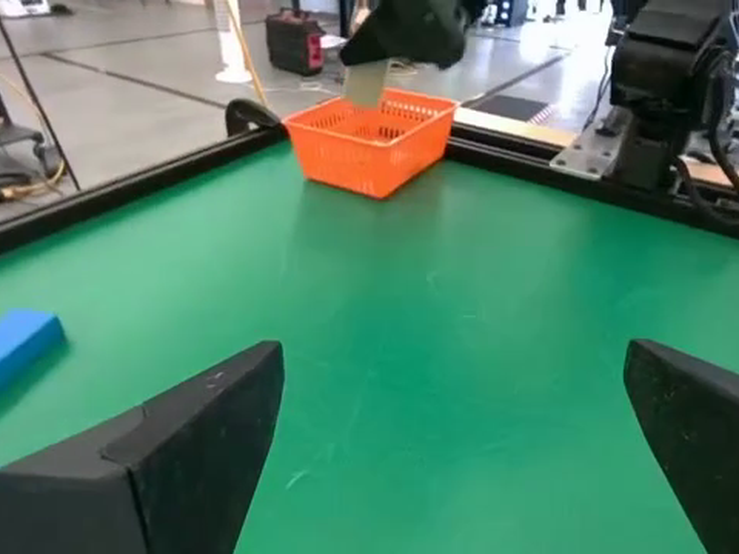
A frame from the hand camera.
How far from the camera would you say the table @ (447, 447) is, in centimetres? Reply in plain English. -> Close to 23.4 centimetres.
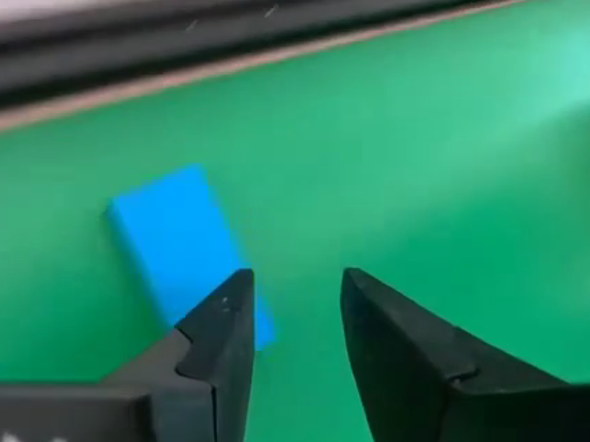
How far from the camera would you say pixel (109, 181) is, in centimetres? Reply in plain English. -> Close to 12.6 centimetres.
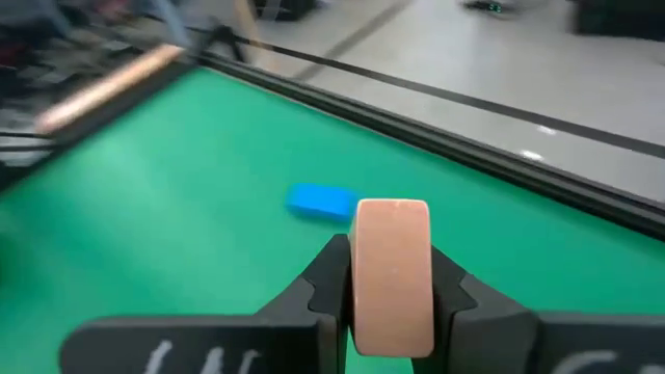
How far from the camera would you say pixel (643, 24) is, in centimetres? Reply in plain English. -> Close to 175.1 centimetres.
